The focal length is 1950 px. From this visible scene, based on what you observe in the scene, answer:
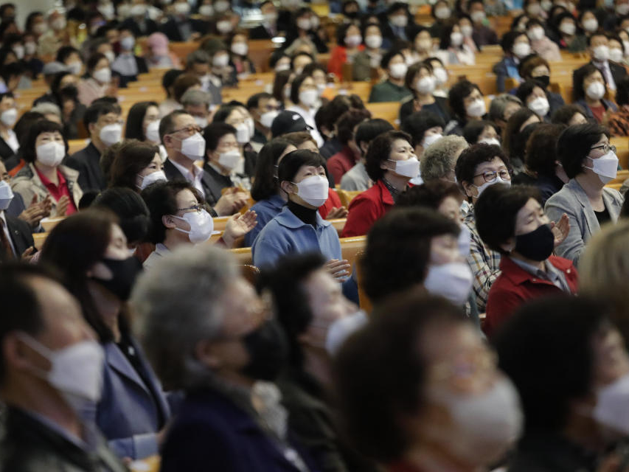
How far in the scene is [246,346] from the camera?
13.2 ft

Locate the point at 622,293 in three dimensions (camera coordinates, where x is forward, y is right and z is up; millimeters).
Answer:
(4508, 712, -134)

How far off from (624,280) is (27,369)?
4.85 ft

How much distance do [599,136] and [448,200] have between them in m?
2.84

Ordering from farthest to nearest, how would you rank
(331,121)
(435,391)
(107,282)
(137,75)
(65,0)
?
(65,0), (137,75), (331,121), (107,282), (435,391)

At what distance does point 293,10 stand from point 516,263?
68.4 ft

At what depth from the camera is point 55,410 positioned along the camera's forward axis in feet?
12.7

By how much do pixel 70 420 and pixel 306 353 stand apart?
84 centimetres

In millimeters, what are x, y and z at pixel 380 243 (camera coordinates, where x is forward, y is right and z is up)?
(5396, 182, -21)

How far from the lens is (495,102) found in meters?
14.1

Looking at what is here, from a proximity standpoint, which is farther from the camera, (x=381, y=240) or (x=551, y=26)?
(x=551, y=26)

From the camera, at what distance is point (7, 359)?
12.4 ft

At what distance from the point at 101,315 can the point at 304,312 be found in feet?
2.59

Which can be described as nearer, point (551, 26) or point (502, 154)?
point (502, 154)

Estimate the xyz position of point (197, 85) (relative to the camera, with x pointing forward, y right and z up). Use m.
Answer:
(15.73, -0.94, 1.21)

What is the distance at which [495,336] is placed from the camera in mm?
4080

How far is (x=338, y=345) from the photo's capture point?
4235 millimetres

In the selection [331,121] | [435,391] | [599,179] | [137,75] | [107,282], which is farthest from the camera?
[137,75]

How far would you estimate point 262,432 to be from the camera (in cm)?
394

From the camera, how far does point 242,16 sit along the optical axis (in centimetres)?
3034

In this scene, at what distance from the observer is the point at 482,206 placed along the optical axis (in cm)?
693

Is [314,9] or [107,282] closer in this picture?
[107,282]

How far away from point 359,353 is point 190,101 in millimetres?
11171
